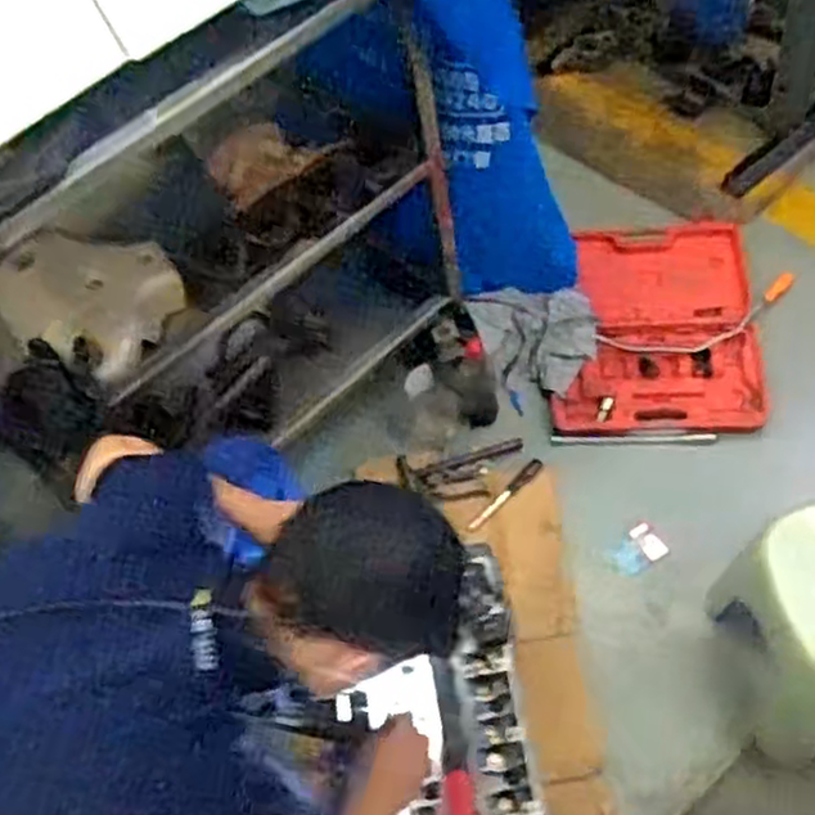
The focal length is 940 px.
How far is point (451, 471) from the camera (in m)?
1.764
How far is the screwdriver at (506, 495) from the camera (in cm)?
177.1
